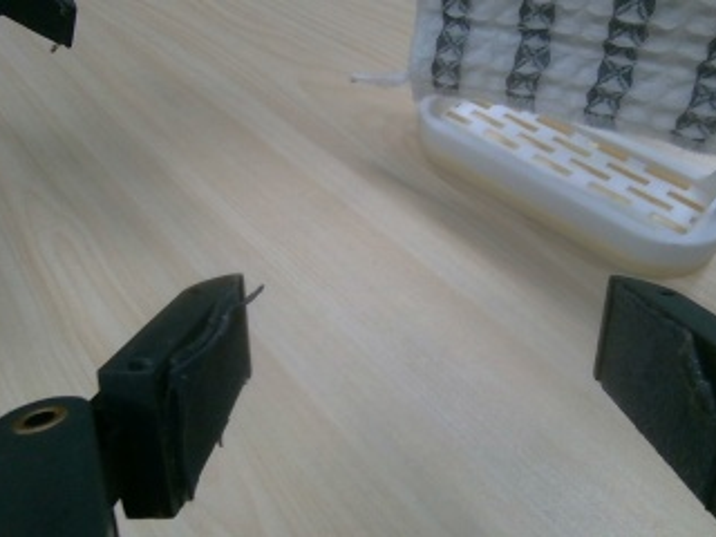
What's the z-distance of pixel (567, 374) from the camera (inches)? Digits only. 7.7
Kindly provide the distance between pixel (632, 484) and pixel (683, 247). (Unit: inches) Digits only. 3.8
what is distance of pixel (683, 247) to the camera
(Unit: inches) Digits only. 7.7
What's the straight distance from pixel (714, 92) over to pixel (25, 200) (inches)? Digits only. 13.6
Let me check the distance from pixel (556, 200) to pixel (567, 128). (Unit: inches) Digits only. 2.5
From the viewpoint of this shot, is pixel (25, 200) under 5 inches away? no
